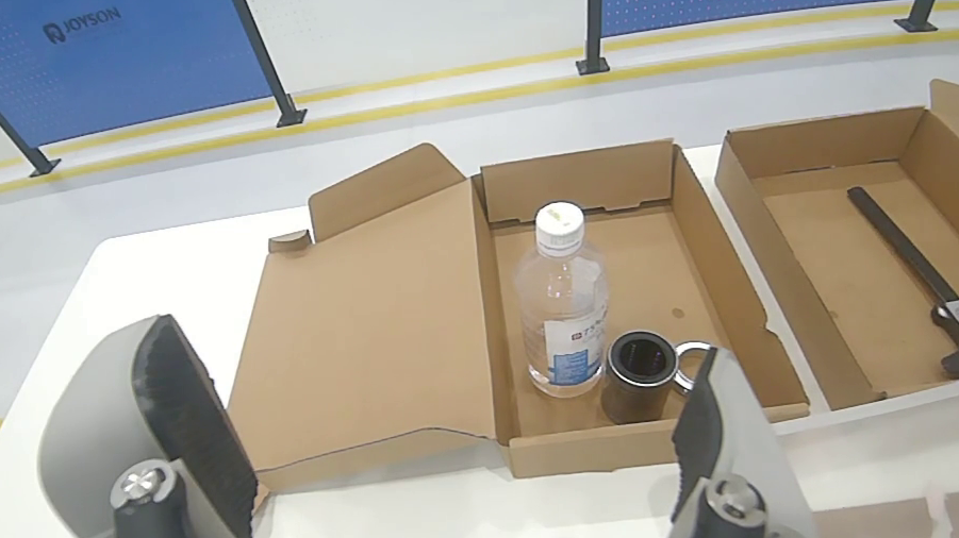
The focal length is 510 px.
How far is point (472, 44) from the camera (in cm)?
232.9
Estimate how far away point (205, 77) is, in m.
2.447
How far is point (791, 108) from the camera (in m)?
1.888
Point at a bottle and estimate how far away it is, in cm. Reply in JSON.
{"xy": [562, 299], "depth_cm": 34.5}
